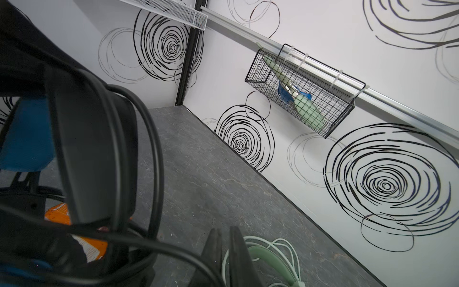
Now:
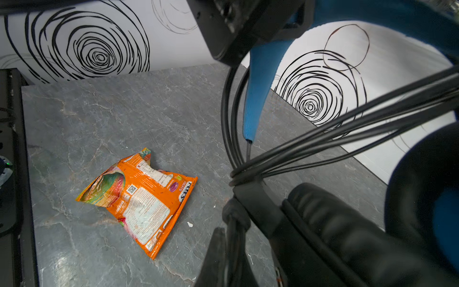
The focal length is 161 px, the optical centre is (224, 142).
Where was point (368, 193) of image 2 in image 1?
[279, 213]
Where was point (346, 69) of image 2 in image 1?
[260, 119]
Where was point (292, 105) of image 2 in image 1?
[228, 144]
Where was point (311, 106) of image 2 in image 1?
[241, 145]
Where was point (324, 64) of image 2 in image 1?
[246, 115]
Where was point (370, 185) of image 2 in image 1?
[281, 206]
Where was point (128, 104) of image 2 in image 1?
hidden
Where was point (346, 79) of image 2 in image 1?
[261, 126]
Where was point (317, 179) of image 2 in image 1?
[240, 207]
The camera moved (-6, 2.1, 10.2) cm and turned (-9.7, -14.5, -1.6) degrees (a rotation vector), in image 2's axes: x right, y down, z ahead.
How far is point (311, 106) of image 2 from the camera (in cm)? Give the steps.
In image 1: (241, 145)
Lens distortion: small
Corrected for the turn = (241, 145) rotated by (9.7, 14.5, 1.6) degrees = (285, 118)
Disparity in x = 285 − 311 = -26 px
Pixels from centre = 285 − 224 = 61 px
Depth = (focal length × move right − pixels from centre × move ahead) / disparity = (161 × (-6) − 61 × 10.2) / (-26) = (-966 − 622.2) / (-26) = -1588.2 / (-26) = 61.1 cm
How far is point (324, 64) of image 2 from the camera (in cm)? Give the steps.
In image 1: (246, 115)
Lens distortion: small, but non-square pixels can throw off triangulation
Estimated depth ≈ 54.1 cm
